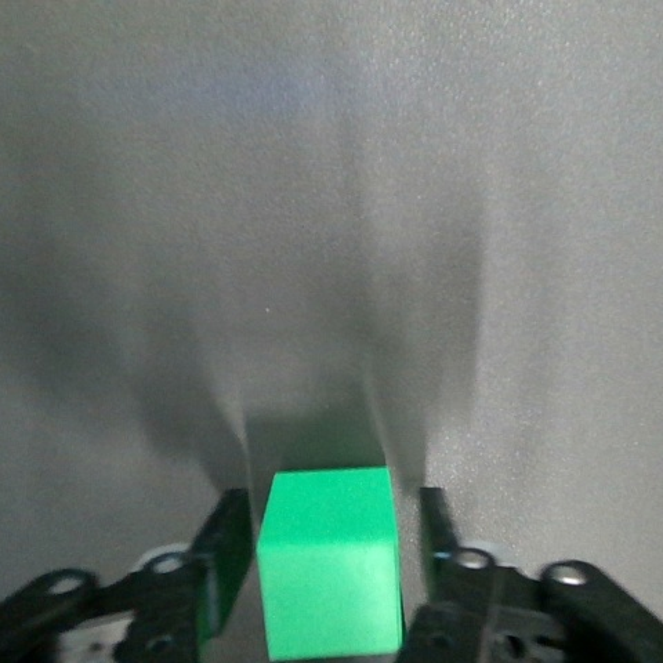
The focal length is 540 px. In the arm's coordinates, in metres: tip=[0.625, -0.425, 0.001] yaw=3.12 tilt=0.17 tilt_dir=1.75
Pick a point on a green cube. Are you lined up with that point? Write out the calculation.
Green cube: pixel (330, 561)
Spot straight below the gripper: (335, 539)
Gap right in the picture ≈ 0.001 m
Gap up in the picture ≈ 0.016 m, after correcting for the viewing angle (in raw pixels, the point is below the landing spot)
Picture right, in the arm's axes = (cos(yaw), sin(yaw)) = (cos(3.12), sin(3.12)) = (-1.000, 0.022)
Picture up, in the arm's axes = (-sin(yaw), cos(yaw)) = (-0.022, -1.000)
Move = gap right · picture right + gap up · picture up = 0.001 · (-1.000, 0.022) + 0.016 · (-0.022, -1.000) = (-0.001, -0.016) m
Goal = tip + move = (0.625, -0.425) + (-0.001, -0.016) = (0.624, -0.441) m
Distance to move = √((-0.001)² + (-0.016)²) = 0.016 m
Lined up (within 0.02 m)? 0.016 < 0.02, so yes
